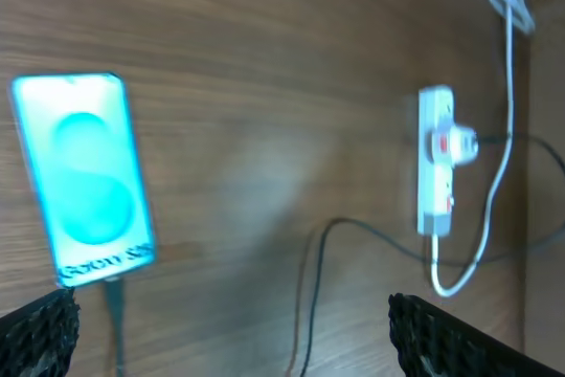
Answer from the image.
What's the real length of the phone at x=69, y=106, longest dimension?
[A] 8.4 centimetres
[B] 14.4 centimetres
B
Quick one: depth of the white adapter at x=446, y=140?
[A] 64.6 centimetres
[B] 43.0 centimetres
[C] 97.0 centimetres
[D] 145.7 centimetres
B
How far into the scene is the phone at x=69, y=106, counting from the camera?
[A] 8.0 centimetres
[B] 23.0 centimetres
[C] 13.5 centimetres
B
